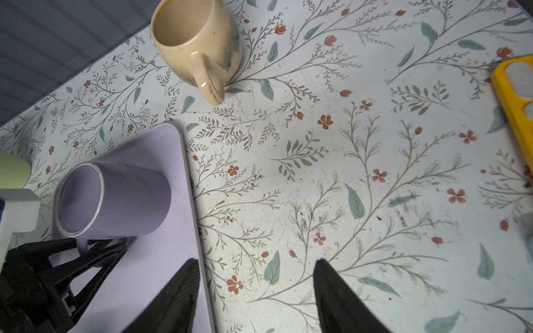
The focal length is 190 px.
If this photo were rotated 90 degrees clockwise, would the tan mug at pixel x=206, y=58 end up above or below the pale lilac ceramic mug at pixel x=112, y=198?
Below.
If the photo were rotated 90 degrees clockwise, which would be further left: the tan mug at pixel x=206, y=58 or the pale lilac ceramic mug at pixel x=112, y=198?
The pale lilac ceramic mug.
To make the tan mug at pixel x=206, y=58's bounding box enclose the pale lilac ceramic mug at pixel x=112, y=198 as well, do you extend it on the left or right side?
Left.
